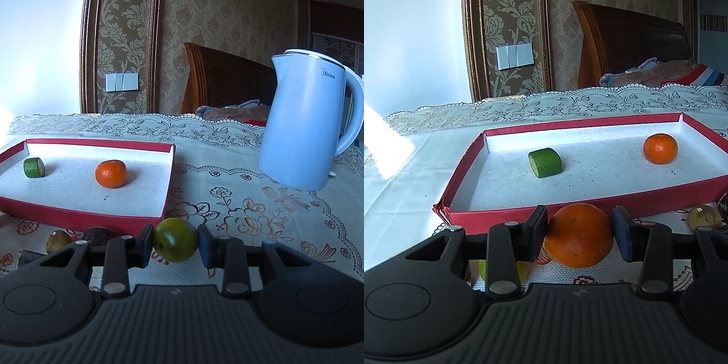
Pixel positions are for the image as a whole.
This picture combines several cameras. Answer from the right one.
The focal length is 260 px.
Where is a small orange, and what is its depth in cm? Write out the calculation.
Pixel: (659, 148)
Edges: (660, 133), (660, 165)
Apparent span = 165 − 133 = 32 px
Actual span ≈ 4.0 cm
Distance from the camera = focal length × actual span / apparent span = 260 × 4.0 / 32 = 32.5 cm
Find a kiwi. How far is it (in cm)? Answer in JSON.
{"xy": [703, 217], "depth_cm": 20.1}
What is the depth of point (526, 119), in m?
0.515
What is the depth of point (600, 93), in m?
0.663
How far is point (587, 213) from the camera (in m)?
0.140
